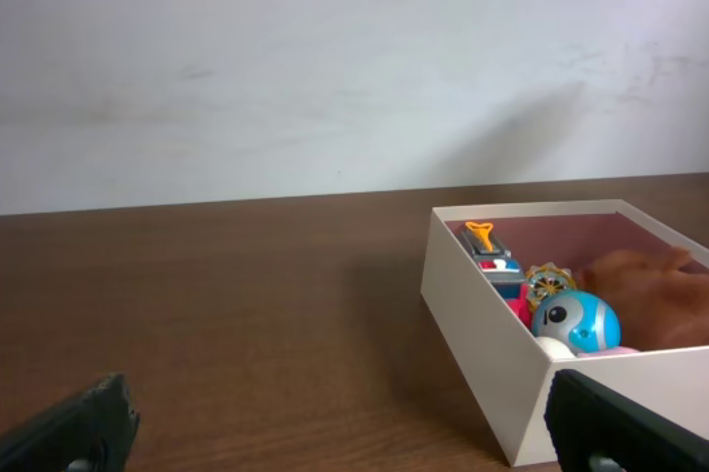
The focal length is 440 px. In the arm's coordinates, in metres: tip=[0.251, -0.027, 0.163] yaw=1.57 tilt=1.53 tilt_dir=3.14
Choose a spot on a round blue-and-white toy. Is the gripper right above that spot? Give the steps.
Round blue-and-white toy: pixel (574, 320)
Going straight down, the gripper lands: below the image
Error right in the image ≈ 0.161 m
Error up in the image ≈ 0.168 m
Image right, in the arm's axes = (cos(yaw), sin(yaw)) = (cos(1.57), sin(1.57)) = (0.001, 1.000)
Image up, in the arm's axes = (-sin(yaw), cos(yaw)) = (-1.000, 0.001)
Move = error right × image right + error up × image up = 0.161 × (0.001, 1.000) + 0.168 × (-1.000, 0.001) = (-0.168, 0.161) m
Target = tip + move = (0.251, -0.027) + (-0.168, 0.161) = (0.083, 0.134) m
Distance to move = √((-0.168)² + 0.161²) = 0.233 m
Lined up (within 0.02 m)? 0.233 ≥ 0.02, so no
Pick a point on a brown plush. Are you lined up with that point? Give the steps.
Brown plush: pixel (672, 305)
Going straight down, the gripper lands: below the image
Error right in the image ≈ 0.230 m
Error up in the image ≈ 0.174 m
Image right, in the arm's axes = (cos(yaw), sin(yaw)) = (cos(1.57), sin(1.57)) = (0.001, 1.000)
Image up, in the arm's axes = (-sin(yaw), cos(yaw)) = (-1.000, 0.001)
Move = error right × image right + error up × image up = 0.230 × (0.001, 1.000) + 0.174 × (-1.000, 0.001) = (-0.174, 0.230) m
Target = tip + move = (0.251, -0.027) + (-0.174, 0.230) = (0.077, 0.203) m
Distance to move = √((-0.174)² + 0.230²) = 0.288 m
Lined up (within 0.02 m)? 0.288 ≥ 0.02, so no
